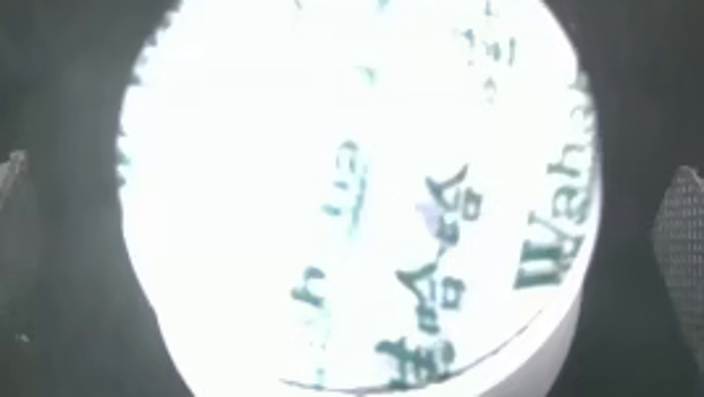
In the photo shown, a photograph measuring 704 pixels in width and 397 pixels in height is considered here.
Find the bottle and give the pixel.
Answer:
(355, 201)

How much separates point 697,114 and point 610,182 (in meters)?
0.025

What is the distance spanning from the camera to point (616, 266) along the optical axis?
19.1cm

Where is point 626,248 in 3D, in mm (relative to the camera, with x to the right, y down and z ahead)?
(60, 11, 192)

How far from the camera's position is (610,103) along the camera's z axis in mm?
200

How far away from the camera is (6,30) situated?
0.685ft

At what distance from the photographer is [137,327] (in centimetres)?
19.2

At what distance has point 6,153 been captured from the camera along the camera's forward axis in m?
0.202

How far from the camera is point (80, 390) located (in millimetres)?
189

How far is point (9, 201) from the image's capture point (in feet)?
0.375

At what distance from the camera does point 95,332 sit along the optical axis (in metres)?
0.192

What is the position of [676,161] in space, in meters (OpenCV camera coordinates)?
(0.072, -0.008, 0.196)
